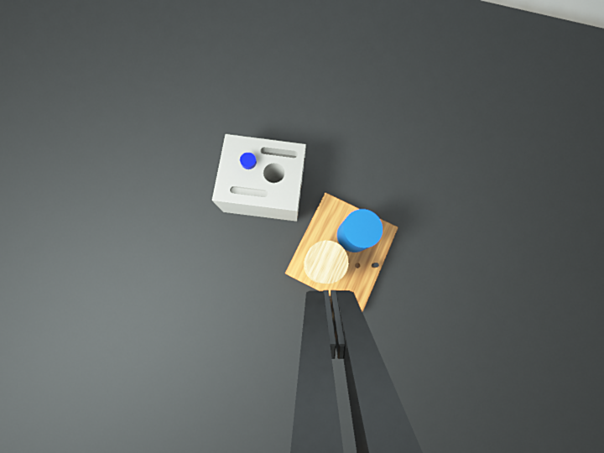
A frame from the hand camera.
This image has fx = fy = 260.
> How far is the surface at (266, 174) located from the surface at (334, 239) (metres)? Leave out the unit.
0.10
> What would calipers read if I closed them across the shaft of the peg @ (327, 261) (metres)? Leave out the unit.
0.04
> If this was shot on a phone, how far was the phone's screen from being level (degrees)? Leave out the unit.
12
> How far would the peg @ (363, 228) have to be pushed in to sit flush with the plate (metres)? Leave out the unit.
0.04
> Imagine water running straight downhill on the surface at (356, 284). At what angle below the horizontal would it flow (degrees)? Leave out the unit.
0
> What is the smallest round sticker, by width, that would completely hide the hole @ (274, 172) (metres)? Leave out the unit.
0.02
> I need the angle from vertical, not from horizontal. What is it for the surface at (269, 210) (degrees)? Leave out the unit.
1
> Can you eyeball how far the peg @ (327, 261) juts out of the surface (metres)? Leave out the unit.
0.04
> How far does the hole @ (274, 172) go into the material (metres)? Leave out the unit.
0.04
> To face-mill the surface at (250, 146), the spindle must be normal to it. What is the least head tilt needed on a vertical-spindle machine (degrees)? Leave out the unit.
0
